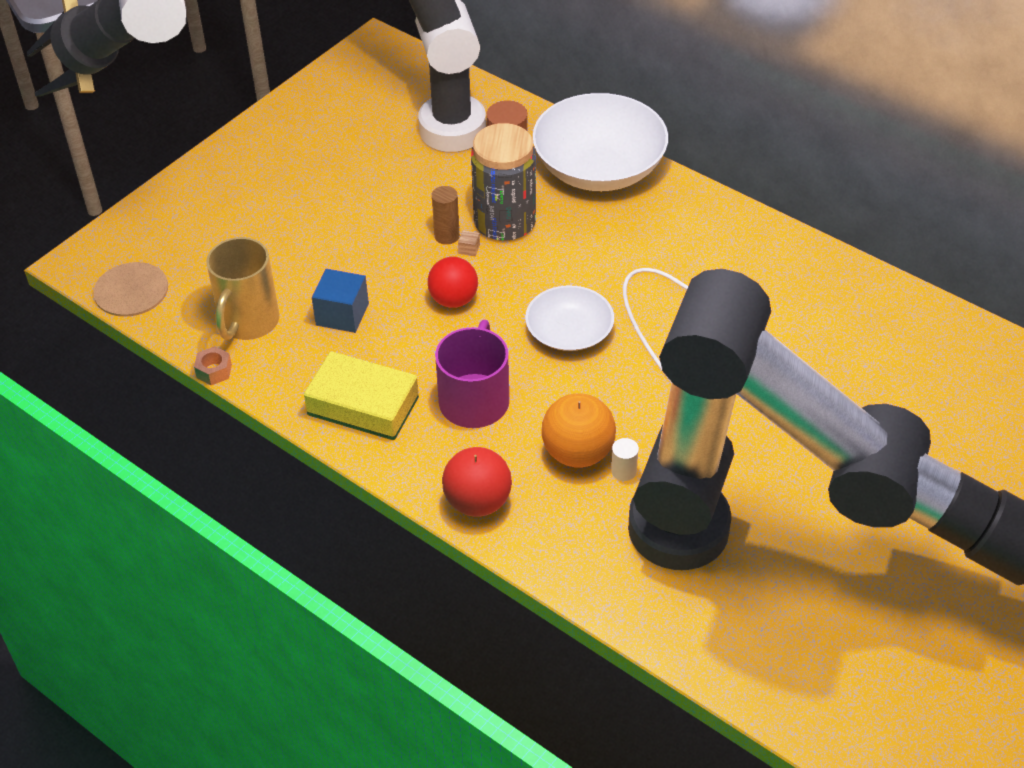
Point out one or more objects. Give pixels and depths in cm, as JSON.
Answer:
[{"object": "nut", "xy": [211, 359], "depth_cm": 187.8}, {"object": "jar", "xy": [503, 181], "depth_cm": 193.6}]

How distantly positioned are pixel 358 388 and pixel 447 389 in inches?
4.17

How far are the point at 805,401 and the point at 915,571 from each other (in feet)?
1.010

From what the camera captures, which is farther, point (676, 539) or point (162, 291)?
point (162, 291)

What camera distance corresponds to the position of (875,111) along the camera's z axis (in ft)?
6.715

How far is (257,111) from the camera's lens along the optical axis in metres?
2.198

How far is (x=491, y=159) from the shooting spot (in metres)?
1.919

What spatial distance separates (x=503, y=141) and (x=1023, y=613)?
0.818 metres

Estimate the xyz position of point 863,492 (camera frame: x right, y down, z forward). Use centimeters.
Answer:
(33.8, 10.4, 152.2)

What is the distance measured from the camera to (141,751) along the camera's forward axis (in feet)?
7.288

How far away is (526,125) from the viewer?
2.145m

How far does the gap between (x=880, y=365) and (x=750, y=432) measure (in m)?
0.192

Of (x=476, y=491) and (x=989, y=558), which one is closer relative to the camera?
(x=989, y=558)

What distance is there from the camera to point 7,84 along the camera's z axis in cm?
337.6

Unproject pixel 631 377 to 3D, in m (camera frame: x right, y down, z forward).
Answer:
(0.141, -0.008, 1.861)

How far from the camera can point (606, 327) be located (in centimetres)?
189.4

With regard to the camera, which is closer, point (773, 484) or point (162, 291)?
point (773, 484)

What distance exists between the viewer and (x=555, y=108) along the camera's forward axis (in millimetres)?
2113
